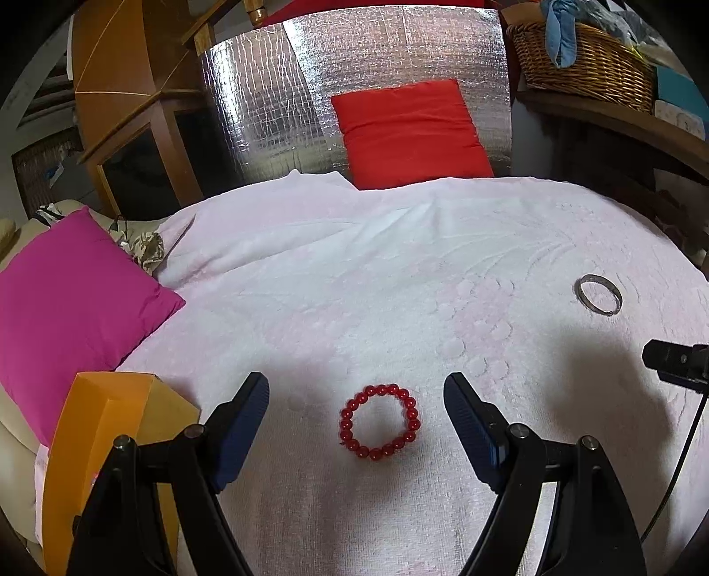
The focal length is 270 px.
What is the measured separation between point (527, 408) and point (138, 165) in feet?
3.369

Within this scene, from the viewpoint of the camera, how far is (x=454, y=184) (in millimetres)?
492

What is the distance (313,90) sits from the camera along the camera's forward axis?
650mm

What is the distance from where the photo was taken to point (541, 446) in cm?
5.9

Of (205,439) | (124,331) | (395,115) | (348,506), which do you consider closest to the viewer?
(205,439)

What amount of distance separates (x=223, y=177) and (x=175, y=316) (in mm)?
646

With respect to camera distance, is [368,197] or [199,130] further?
[199,130]

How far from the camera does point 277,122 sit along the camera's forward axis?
0.719m

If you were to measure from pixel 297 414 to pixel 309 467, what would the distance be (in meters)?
0.047

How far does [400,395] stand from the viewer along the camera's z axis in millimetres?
201

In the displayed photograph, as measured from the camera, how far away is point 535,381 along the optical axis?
17.3 centimetres

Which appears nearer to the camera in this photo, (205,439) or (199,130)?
(205,439)

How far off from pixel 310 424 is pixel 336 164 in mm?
851

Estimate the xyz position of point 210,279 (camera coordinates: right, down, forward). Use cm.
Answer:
(-25.1, -4.3, 43.1)

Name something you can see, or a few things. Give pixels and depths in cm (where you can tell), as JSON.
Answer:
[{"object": "pale pink textured blanket", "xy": [355, 275], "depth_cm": 32.4}, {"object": "wicker basket", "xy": [585, 67]}, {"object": "red cushion", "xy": [412, 133], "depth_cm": 61.7}, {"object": "magenta cushion", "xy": [75, 288]}, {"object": "silver quilted foil panel", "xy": [355, 84], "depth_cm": 64.1}, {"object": "wooden shelf", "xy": [621, 120]}]

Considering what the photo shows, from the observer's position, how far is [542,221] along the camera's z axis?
343 millimetres

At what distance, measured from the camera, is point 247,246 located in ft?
1.462

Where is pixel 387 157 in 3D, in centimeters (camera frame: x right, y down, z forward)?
(8.6, -37.8, 62.5)
